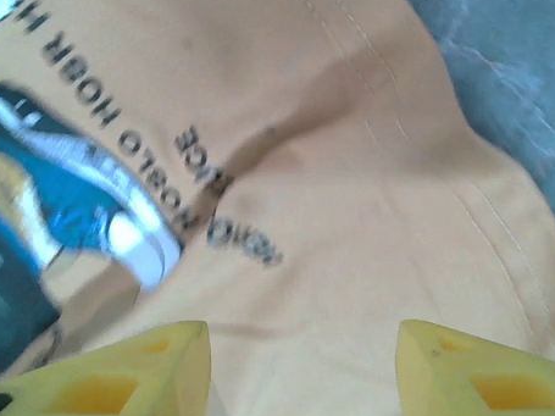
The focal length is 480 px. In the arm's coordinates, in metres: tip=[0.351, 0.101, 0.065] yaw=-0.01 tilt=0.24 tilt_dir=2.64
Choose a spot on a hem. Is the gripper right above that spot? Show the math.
Hem: at (479, 204)
Spot straight below the gripper: (338, 229)
Gap right in the picture: about 0.038 m
Gap up in the picture: about 0.010 m
Picture right, in the arm's axes = (cos(yaw), sin(yaw)) = (cos(-0.01), sin(-0.01)) = (1.000, -0.010)
Picture up, in the arm's axes = (-sin(yaw), cos(yaw)) = (0.010, 1.000)
Move = gap right * picture right + gap up * picture up = 0.038 * (1.000, -0.010) + 0.010 * (0.010, 1.000) = (0.038, 0.010) m
Goal = tip + move = (0.351, 0.101) + (0.038, 0.010) = (0.389, 0.111) m
Distance to move = sqrt(0.038^2 + 0.010^2) = 0.039 m
Lined up (within 0.02 m)? 0.039 >= 0.02, so no
